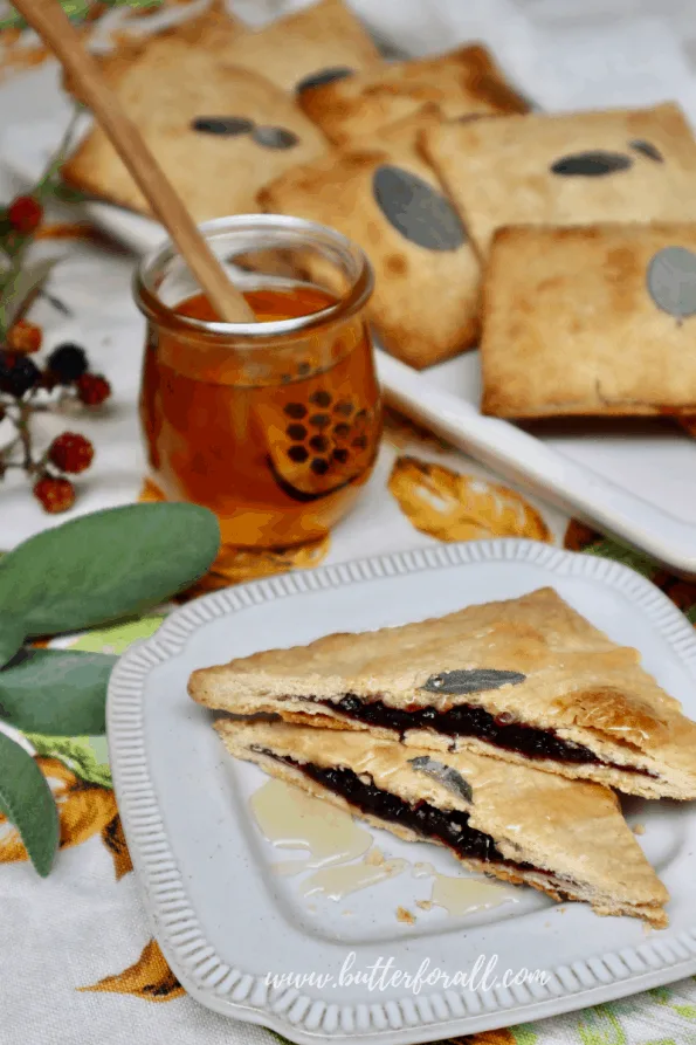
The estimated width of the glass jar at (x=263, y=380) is seven centimetres.
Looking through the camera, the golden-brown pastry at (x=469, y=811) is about forty centimetres away.
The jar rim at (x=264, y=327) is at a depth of forty-four centimetres.
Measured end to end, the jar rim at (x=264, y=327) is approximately seven centimetres.
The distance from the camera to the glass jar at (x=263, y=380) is forty-six centimetres.
